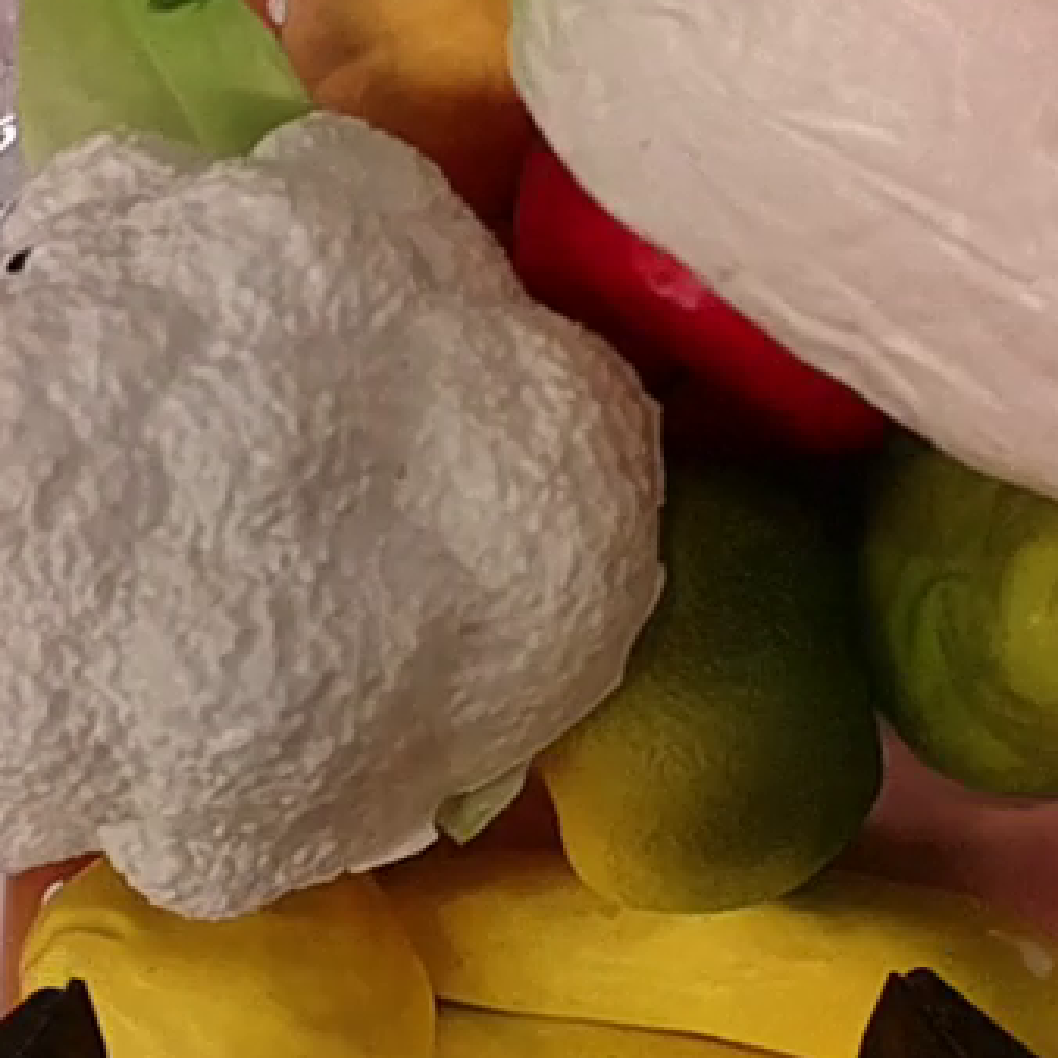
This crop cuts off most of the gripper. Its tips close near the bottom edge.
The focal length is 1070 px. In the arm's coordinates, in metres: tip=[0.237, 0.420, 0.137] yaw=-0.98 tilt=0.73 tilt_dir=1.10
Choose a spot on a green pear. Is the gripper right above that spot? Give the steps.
Green pear: pixel (1037, 646)
Where the gripper would land: (664, 906)
Gap right in the image ~ 0.055 m
Gap up in the image ~ 0.035 m
Image right, in the arm's axes = (cos(yaw), sin(yaw)) = (cos(-0.98), sin(-0.98)) = (0.557, -0.830)
Image up, in the arm's axes = (-sin(yaw), cos(yaw)) = (0.830, 0.557)
Move = gap right * image right + gap up * image up = 0.055 * (0.557, -0.830) + 0.035 * (0.830, 0.557) = (0.060, -0.026) m
Goal = tip + move = (0.237, 0.420) + (0.060, -0.026) = (0.297, 0.394) m
Distance to move = sqrt(0.060**2 + (-0.026)**2) = 0.065 m
Lined up (within 0.02 m)? 0.065 >= 0.02, so no
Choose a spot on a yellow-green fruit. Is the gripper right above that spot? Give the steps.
Yellow-green fruit: pixel (270, 1034)
Where the gripper would land: (664, 906)
Gap right in the image ~ -0.051 m
Gap up in the image ~ -0.017 m
Image right, in the arm's axes = (cos(yaw), sin(yaw)) = (cos(-0.98), sin(-0.98)) = (0.557, -0.830)
Image up, in the arm's axes = (-sin(yaw), cos(yaw)) = (0.830, 0.557)
Move = gap right * image right + gap up * image up = -0.051 * (0.557, -0.830) + (-0.017) * (0.830, 0.557) = (-0.043, 0.033) m
Goal = tip + move = (0.237, 0.420) + (-0.043, 0.033) = (0.194, 0.453) m
Distance to move = sqrt((-0.043)**2 + 0.033**2) = 0.054 m
Lined up (within 0.02 m)? 0.054 >= 0.02, so no
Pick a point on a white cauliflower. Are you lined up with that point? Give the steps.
White cauliflower: pixel (251, 521)
Where the gripper would land: (664, 906)
Gap right in the image ~ -0.021 m
Gap up in the image ~ 0.051 m
Image right, in the arm's axes = (cos(yaw), sin(yaw)) = (cos(-0.98), sin(-0.98)) = (0.557, -0.830)
Image up, in the arm's axes = (-sin(yaw), cos(yaw)) = (0.830, 0.557)
Move = gap right * image right + gap up * image up = -0.021 * (0.557, -0.830) + 0.051 * (0.830, 0.557) = (0.031, 0.046) m
Goal = tip + move = (0.237, 0.420) + (0.031, 0.046) = (0.268, 0.466) m
Distance to move = sqrt(0.031**2 + 0.046**2) = 0.055 m
Lined up (within 0.02 m)? 0.055 >= 0.02, so no
